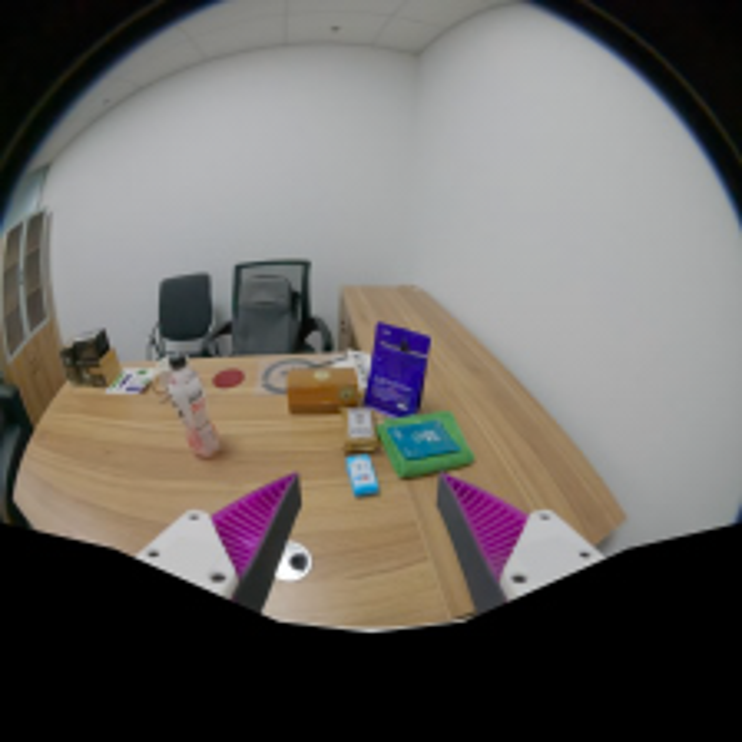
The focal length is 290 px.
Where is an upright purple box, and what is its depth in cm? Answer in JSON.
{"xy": [402, 366], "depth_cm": 59.8}
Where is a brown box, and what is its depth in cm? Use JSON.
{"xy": [319, 389], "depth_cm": 59.5}
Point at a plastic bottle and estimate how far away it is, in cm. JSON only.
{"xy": [193, 412], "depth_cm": 41.9}
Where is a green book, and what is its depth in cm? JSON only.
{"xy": [422, 445], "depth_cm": 51.7}
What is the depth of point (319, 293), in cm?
186.1
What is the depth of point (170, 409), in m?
0.578
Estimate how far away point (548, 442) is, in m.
0.576
